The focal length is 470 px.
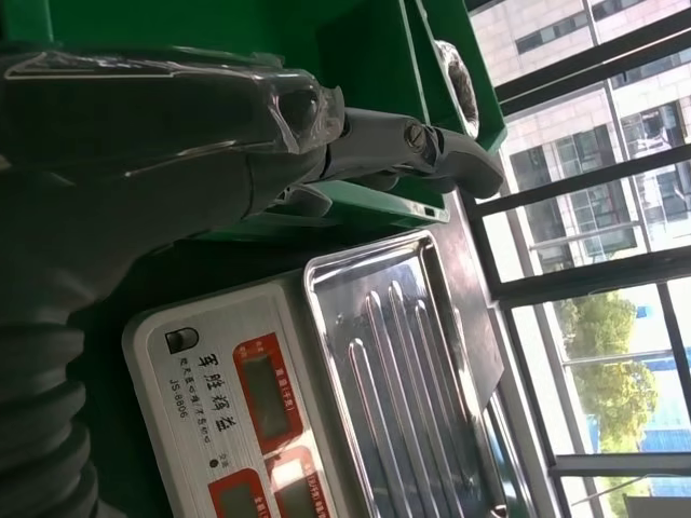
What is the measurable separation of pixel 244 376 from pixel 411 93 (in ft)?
1.18

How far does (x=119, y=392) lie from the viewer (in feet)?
0.91

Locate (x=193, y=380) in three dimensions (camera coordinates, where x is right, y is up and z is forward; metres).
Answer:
(-0.086, -0.069, 0.273)

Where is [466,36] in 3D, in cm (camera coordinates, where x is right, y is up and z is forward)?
(19.5, 35.6, 73.4)

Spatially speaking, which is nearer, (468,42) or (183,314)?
(183,314)

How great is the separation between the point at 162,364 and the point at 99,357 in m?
0.04

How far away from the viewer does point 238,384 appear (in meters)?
0.28

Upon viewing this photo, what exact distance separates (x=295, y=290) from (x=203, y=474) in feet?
0.38

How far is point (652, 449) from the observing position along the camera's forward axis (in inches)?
106.11

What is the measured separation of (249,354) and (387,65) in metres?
0.37

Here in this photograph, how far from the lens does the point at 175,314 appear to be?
0.899ft

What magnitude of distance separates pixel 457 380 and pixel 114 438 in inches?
12.51

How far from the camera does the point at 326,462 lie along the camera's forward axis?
0.29m

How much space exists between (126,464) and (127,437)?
1.5 centimetres

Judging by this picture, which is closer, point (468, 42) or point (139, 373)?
point (139, 373)

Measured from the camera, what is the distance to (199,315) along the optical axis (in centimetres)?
27.9

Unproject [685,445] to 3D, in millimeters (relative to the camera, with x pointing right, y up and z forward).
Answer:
(2007, -1102, 2588)

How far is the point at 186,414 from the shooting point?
268mm

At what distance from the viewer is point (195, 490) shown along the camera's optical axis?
0.26 m

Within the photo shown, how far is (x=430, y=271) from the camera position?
18.99 inches
